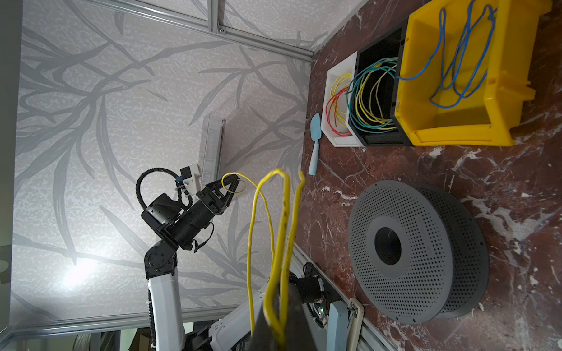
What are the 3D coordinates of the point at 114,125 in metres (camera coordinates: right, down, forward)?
(-0.574, -0.161, 0.718)

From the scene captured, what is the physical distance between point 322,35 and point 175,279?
0.853 metres

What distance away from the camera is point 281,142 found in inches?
35.61

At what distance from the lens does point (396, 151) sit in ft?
1.381

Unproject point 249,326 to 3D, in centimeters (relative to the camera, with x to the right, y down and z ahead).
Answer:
(-8.0, 35.6, 53.1)

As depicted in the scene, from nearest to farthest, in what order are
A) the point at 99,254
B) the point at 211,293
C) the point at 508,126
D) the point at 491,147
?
the point at 508,126, the point at 491,147, the point at 99,254, the point at 211,293

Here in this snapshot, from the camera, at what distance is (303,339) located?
6.4 cm

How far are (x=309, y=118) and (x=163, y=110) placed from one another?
542mm

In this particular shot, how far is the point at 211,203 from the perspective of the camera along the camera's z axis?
510 mm

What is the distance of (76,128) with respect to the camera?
686 millimetres

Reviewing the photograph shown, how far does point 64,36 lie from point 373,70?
3.060 ft

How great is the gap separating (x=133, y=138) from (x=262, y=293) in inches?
25.82

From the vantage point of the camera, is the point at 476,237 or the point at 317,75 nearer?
the point at 476,237

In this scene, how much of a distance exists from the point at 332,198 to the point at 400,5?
45.1 centimetres

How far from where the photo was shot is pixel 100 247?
0.736m

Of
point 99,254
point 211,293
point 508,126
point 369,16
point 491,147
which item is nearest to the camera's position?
point 508,126

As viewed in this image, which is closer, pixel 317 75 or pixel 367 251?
pixel 367 251

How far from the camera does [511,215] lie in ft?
0.836

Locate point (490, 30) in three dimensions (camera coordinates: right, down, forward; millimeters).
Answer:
(268, -173, 270)

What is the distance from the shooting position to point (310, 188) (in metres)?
0.770

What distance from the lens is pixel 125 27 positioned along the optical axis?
0.703 metres

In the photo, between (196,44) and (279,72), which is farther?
(279,72)

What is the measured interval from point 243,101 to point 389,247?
70.5 cm
